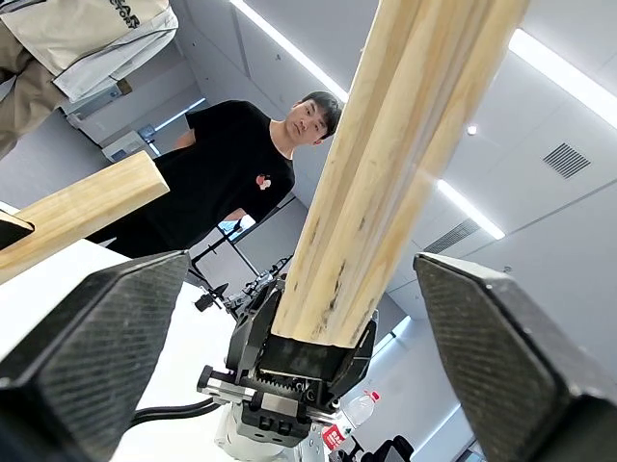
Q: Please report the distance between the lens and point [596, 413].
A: About 4.6 cm
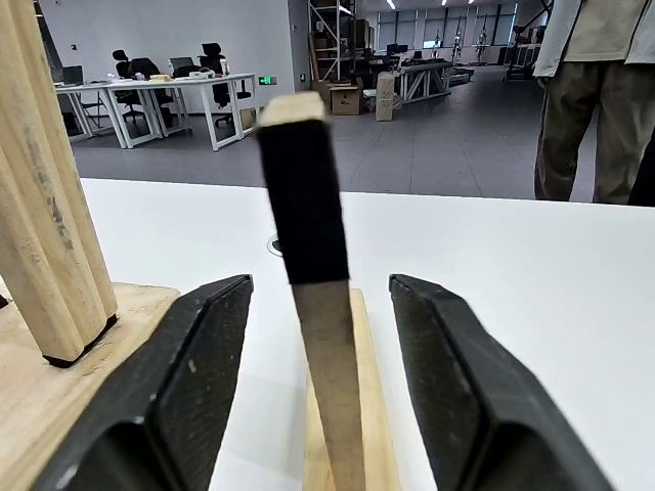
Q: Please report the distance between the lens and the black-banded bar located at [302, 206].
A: About 5.8 cm
